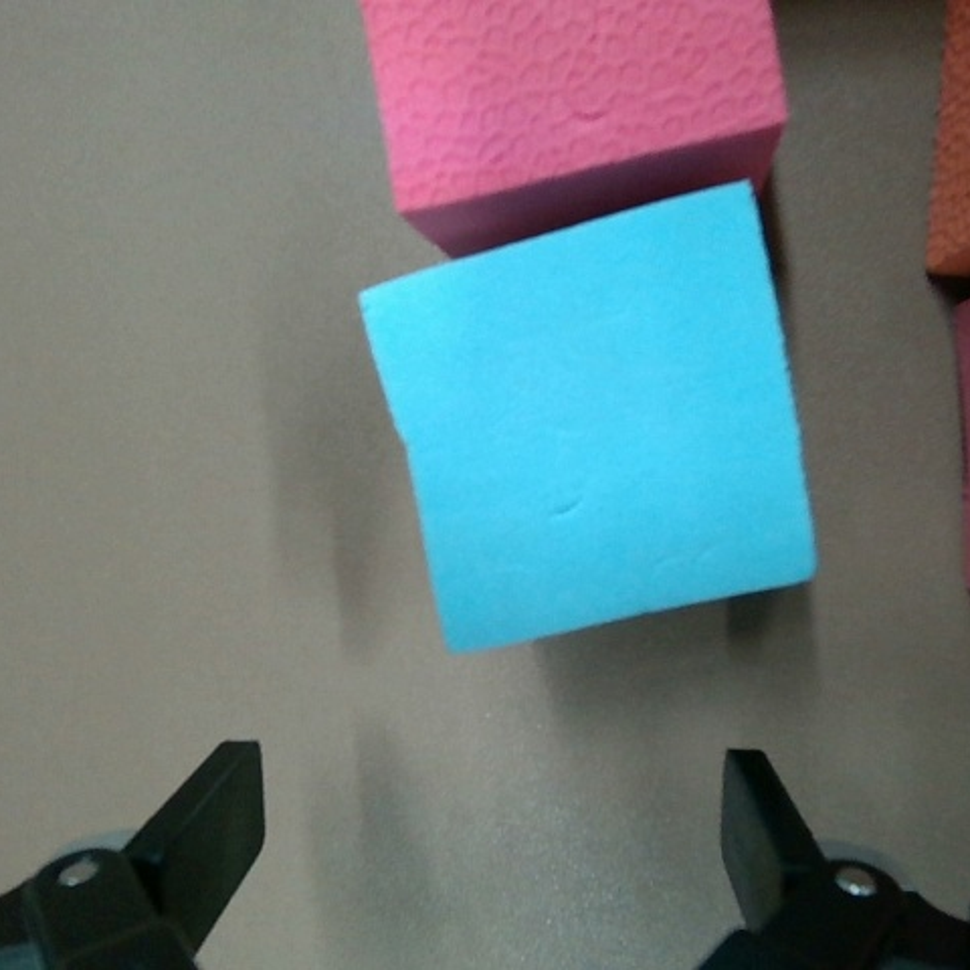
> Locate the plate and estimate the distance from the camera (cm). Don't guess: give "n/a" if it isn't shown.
n/a
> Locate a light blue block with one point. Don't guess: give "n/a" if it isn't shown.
(x=601, y=415)
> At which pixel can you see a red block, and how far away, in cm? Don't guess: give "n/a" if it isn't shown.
(x=578, y=102), 11.5 centimetres
